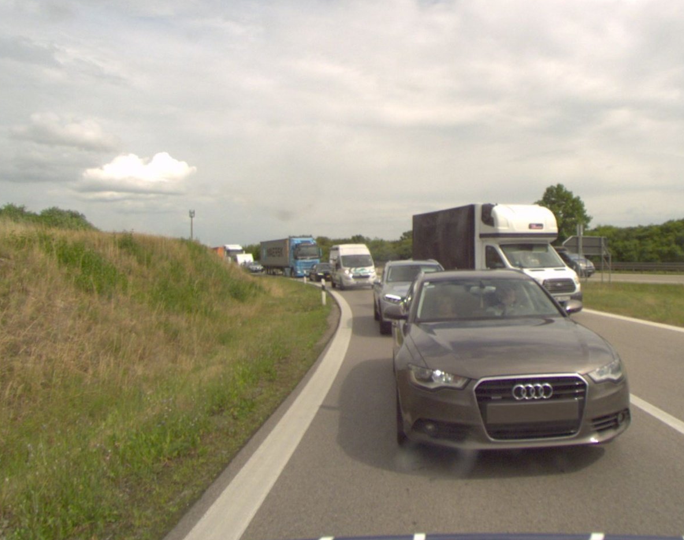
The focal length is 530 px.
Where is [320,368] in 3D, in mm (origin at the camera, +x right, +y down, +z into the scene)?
(-258, 1607, 8737)

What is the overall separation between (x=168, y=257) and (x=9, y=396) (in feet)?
46.0

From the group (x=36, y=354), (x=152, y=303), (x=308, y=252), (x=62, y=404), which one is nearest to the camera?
(x=62, y=404)

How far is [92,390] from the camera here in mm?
8939

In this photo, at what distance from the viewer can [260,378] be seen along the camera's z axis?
8.00m

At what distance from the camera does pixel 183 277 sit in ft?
65.6

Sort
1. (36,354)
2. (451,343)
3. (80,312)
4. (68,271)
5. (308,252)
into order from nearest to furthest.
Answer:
(451,343) → (36,354) → (80,312) → (68,271) → (308,252)

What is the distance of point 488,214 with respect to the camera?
556 inches

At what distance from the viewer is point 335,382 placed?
794cm

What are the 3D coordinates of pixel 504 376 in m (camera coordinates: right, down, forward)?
(1.21, 0.77, 3.67)

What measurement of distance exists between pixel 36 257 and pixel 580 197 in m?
72.5

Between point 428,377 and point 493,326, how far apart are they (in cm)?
224

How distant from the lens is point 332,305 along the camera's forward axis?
21.7m

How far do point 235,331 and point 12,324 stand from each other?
6.02 metres

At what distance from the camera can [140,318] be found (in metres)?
13.5

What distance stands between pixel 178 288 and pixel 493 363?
16.4m

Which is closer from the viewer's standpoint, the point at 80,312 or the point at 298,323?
the point at 80,312

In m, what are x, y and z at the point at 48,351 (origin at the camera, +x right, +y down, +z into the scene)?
(-4.72, 1.35, 9.61)

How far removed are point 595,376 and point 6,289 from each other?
10.6 metres

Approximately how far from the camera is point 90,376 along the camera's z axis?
9.31 m

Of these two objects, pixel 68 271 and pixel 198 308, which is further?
pixel 198 308

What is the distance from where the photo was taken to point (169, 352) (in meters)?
11.6

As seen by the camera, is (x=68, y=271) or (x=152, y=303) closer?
(x=68, y=271)
